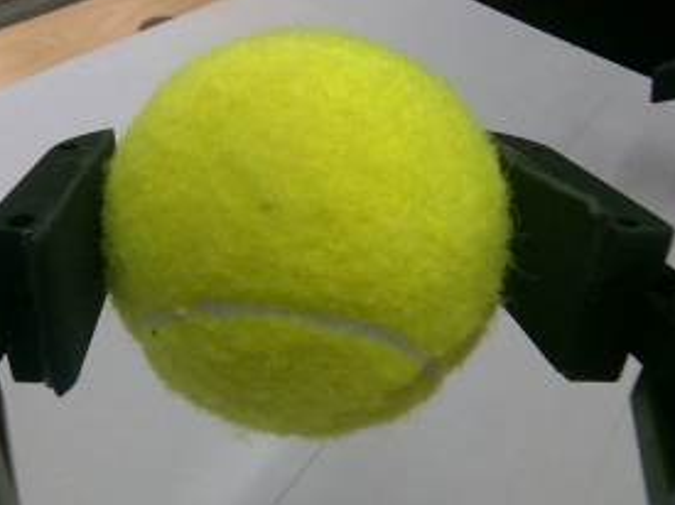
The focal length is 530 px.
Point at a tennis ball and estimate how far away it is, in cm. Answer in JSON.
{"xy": [308, 219], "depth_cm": 5.8}
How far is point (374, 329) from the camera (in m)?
0.06
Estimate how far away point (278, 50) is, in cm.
6.8
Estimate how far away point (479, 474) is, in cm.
22.0
